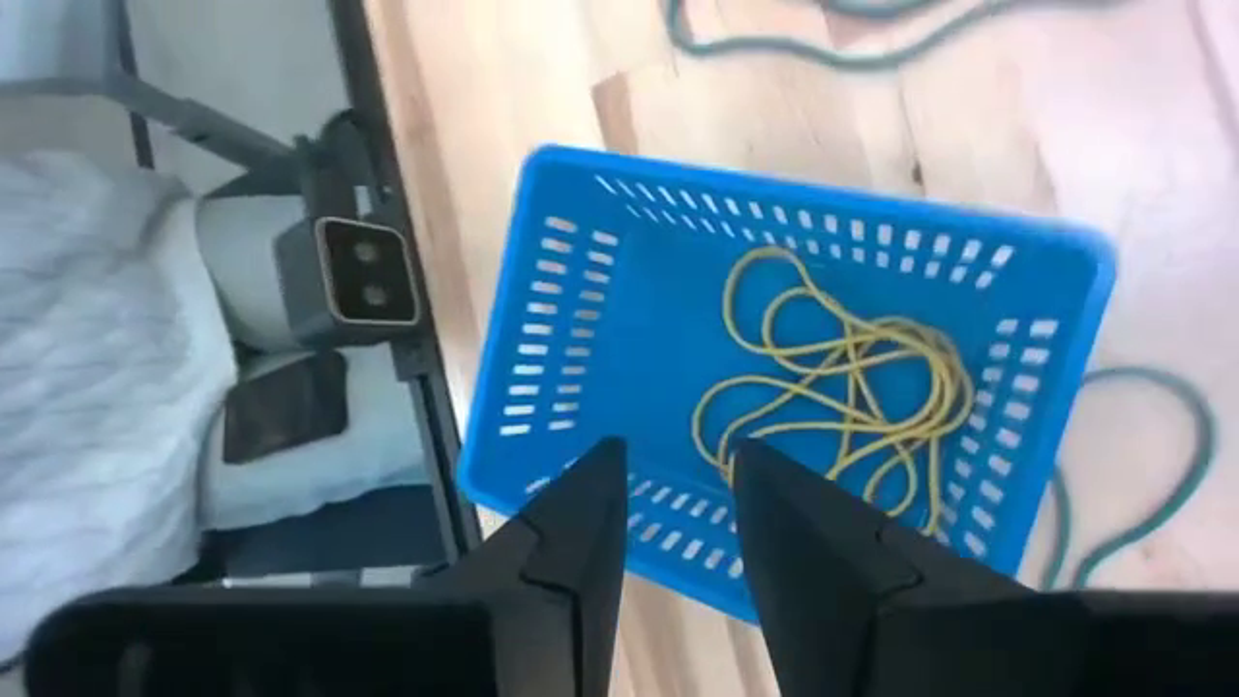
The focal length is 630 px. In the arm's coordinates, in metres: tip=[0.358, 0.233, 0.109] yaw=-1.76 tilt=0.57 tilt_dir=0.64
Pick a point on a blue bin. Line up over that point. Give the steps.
Blue bin: pixel (612, 347)
Going straight down, the gripper lands at: (795, 413)
Error right in the picture ≈ -0.066 m
Error up in the picture ≈ 0.023 m
Picture right, in the arm's axes = (cos(yaw), sin(yaw)) = (cos(-1.76), sin(-1.76)) = (-0.188, -0.982)
Picture up, in the arm's axes = (-sin(yaw), cos(yaw)) = (0.982, -0.188)
Move = error right × picture right + error up × picture up = -0.066 × (-0.188, -0.982) + 0.023 × (0.982, -0.188) = (0.035, 0.060) m
Target = tip + move = (0.358, 0.233) + (0.035, 0.060) = (0.393, 0.293) m
Length of the move = √(0.035² + 0.060²) = 0.069 m
Already lined up (within 0.02 m)? 0.069 ≥ 0.02, so no
